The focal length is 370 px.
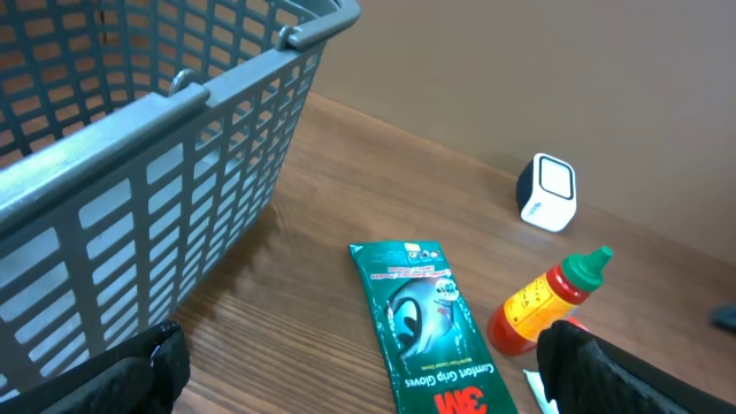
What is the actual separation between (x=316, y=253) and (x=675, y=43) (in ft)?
2.175

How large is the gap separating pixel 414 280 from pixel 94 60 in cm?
43.0

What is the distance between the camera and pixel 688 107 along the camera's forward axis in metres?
0.656

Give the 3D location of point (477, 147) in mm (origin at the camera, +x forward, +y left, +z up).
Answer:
(780, -226, 125)

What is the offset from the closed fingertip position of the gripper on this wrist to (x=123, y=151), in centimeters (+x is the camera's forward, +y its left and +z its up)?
(4.1, 8.9, 5.4)

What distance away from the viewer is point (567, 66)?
650 mm

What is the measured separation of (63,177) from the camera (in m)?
0.118

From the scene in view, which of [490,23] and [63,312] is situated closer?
[63,312]

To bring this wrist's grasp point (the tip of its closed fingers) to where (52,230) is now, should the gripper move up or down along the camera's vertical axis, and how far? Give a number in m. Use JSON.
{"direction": "up", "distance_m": 0.024}

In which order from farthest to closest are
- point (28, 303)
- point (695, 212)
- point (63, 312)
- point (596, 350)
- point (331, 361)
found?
point (695, 212) → point (331, 361) → point (63, 312) → point (28, 303) → point (596, 350)

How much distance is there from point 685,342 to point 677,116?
390 mm

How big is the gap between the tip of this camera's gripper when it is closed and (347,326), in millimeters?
341

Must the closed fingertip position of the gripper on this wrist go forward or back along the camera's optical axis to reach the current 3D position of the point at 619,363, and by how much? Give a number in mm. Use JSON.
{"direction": "back", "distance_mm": 24}

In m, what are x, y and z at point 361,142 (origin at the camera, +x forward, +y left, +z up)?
(0.699, 0.015, 0.123)

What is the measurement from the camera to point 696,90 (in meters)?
0.635

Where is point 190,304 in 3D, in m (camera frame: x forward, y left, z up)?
(0.379, 0.183, -0.099)

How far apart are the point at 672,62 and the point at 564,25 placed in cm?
19.2

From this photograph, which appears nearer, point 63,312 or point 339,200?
point 63,312

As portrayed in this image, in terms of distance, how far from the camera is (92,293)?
0.197 meters

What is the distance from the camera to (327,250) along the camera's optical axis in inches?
19.24

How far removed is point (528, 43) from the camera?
0.639 metres

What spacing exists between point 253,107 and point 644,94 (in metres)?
0.706

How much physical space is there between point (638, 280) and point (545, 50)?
44.7 cm

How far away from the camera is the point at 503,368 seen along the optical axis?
1.462ft

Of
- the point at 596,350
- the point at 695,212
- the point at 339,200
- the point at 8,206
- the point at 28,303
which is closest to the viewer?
the point at 596,350

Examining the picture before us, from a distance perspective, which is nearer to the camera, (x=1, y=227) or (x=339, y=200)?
(x=1, y=227)

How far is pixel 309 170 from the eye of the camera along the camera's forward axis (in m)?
0.591
